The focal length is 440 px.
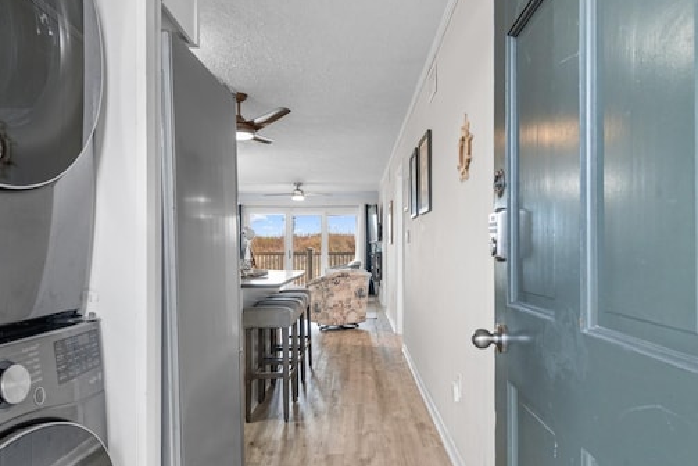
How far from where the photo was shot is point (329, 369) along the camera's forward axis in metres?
4.11

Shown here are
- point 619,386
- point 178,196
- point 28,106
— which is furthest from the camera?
point 178,196

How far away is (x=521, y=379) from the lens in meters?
0.91

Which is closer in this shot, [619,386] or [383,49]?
[619,386]

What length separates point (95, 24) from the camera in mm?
873

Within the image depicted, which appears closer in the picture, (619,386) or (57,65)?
(619,386)

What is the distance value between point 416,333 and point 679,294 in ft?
11.1

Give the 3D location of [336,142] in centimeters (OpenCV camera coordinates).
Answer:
(-15, -108, 527)

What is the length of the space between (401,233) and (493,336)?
4.30 meters

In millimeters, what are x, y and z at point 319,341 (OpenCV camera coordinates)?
(-344, 1292, 5285)

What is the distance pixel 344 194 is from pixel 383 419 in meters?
7.19

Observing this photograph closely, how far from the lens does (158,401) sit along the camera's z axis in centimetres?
104

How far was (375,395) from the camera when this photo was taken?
3.40 meters

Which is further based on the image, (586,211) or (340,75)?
(340,75)

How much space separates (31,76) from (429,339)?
2.81 meters

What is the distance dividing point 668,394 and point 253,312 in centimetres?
272

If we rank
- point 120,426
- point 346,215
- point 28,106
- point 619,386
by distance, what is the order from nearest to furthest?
point 619,386 < point 28,106 < point 120,426 < point 346,215

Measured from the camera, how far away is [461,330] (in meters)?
2.20

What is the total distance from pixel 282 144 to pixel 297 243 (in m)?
4.90

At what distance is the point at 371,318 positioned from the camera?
7033 mm

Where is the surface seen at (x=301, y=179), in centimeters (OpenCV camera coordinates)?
(-83, -94, 786)

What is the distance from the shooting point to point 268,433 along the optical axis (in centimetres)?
273

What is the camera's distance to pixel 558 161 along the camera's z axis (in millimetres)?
734
